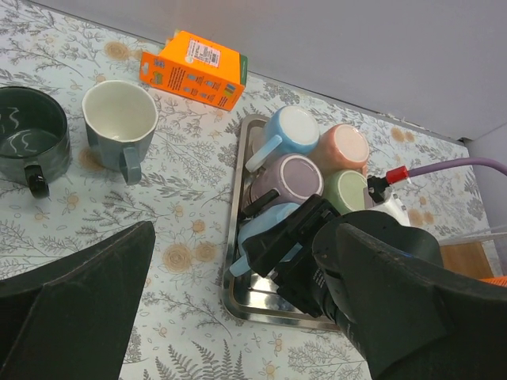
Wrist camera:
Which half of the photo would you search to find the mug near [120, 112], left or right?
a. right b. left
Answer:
b. left
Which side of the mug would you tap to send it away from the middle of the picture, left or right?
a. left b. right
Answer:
b. right
